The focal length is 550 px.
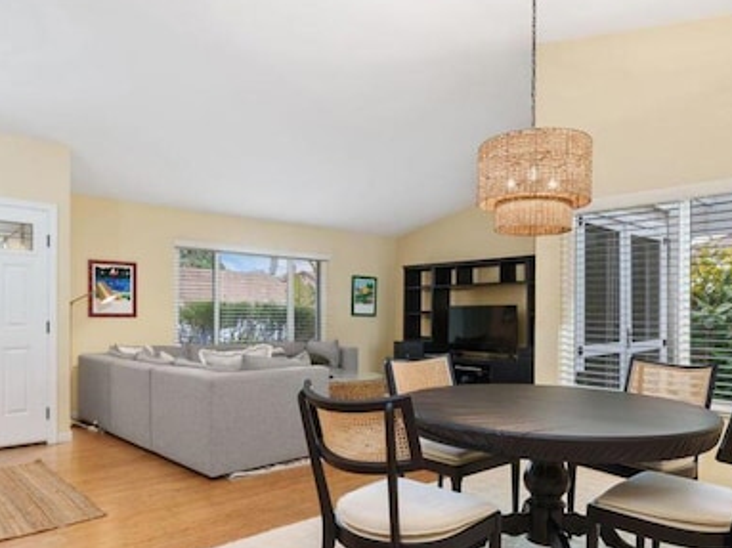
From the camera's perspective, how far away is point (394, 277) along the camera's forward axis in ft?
28.8

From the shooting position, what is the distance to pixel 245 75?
4168 mm

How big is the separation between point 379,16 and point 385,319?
221 inches

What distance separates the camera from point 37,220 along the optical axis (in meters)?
4.79

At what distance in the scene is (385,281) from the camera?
865cm

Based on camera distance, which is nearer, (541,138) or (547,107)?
(541,138)

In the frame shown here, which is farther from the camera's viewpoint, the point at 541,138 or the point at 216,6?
the point at 216,6

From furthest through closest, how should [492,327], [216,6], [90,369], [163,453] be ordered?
[492,327] > [90,369] > [163,453] > [216,6]

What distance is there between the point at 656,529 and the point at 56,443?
15.3ft

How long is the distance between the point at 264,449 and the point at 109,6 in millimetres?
2852

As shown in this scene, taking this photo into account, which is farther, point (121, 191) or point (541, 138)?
point (121, 191)

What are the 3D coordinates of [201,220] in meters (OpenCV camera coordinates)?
(-1.94, -0.61, 6.77)

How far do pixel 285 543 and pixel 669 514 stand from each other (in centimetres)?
170

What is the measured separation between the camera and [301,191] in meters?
6.49

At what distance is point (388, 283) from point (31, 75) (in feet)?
18.5

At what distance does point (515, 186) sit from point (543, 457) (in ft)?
4.05

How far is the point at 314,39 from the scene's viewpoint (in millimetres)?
3729

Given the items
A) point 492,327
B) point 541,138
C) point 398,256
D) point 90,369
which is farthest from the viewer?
point 398,256

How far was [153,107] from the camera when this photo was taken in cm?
454

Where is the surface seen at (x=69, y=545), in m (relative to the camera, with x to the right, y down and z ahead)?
(-1.40, 1.29, 2.60)

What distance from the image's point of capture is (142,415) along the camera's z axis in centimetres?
438

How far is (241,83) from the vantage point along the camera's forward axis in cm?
427

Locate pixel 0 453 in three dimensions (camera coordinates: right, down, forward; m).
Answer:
(-2.83, 1.42, 4.37)
